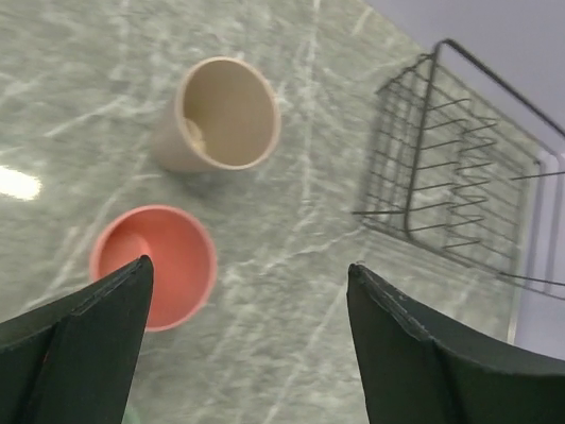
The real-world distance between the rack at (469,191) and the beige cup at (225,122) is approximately 0.48m.
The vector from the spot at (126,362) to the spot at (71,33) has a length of 0.36m.
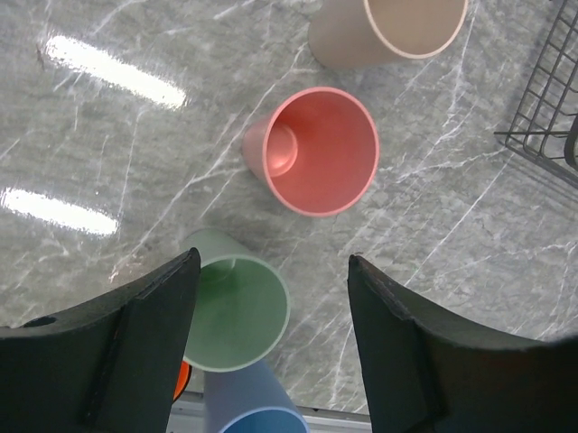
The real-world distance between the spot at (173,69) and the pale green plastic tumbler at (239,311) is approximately 0.22m.
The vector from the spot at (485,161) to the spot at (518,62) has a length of 0.13m.
